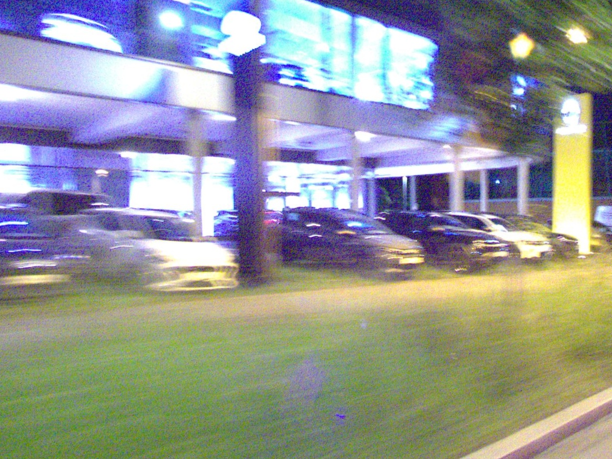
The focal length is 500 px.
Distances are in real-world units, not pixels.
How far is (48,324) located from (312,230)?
7539 millimetres

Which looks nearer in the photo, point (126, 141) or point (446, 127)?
point (446, 127)

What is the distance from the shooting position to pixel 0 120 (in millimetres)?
18515

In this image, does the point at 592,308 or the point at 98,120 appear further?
the point at 98,120

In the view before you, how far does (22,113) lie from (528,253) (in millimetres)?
16959

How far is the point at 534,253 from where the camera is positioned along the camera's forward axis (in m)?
15.0

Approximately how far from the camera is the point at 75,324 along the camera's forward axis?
6582 millimetres

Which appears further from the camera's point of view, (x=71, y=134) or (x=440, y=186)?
(x=440, y=186)

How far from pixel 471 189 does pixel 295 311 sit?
47.2m

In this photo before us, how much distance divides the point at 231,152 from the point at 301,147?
15.1 metres

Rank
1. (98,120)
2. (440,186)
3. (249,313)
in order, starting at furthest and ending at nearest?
1. (440,186)
2. (98,120)
3. (249,313)

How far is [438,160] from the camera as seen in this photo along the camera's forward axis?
34.2m

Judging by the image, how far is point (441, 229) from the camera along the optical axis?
45.8 feet

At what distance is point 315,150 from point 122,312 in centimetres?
2095

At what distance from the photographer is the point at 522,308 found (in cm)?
620

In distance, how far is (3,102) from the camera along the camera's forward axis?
1554cm

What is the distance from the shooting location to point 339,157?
26983 millimetres

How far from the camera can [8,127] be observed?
63.2 feet

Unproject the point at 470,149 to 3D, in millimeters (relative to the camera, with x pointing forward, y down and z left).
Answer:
(5766, -915, -1972)

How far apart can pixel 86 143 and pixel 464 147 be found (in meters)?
18.3

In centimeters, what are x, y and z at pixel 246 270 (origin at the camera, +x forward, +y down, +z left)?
(1148, 89, 133)

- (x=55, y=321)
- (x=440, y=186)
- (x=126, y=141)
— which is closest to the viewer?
(x=55, y=321)

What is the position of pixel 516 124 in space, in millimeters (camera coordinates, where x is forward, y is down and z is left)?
(5148, -1087, -2272)
